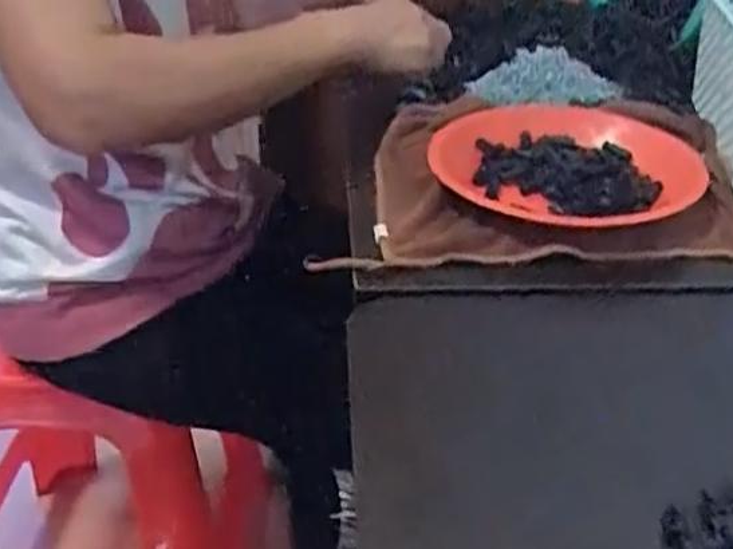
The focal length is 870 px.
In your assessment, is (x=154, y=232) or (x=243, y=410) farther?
(x=154, y=232)

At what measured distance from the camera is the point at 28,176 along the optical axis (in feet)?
2.58

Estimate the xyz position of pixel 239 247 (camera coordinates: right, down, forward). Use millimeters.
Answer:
(-139, -30, 957)

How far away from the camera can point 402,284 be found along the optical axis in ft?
1.78

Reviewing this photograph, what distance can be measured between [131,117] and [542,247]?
13.12 inches

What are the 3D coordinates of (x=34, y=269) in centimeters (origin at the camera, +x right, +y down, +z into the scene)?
(-31.0, -0.4, 82.4)

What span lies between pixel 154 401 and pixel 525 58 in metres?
0.50

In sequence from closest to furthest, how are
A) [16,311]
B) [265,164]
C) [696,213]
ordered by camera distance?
[696,213] → [16,311] → [265,164]

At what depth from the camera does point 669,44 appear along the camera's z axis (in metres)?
0.94

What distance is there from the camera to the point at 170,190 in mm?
879

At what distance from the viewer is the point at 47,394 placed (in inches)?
35.77

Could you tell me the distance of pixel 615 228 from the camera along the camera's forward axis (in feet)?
1.89

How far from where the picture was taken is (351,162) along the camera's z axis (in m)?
1.02

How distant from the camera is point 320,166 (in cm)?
99.0

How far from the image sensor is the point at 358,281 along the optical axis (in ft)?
1.80

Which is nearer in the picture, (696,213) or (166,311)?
(696,213)

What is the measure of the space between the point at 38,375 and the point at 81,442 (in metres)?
0.52

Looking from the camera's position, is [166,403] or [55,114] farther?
[166,403]

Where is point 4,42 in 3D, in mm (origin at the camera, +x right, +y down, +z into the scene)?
(-246, -158, 599)

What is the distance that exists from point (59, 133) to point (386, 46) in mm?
307

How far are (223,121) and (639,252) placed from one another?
0.38 metres

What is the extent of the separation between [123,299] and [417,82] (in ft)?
1.17

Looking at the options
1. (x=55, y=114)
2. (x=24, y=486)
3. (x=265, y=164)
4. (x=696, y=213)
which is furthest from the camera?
(x=24, y=486)
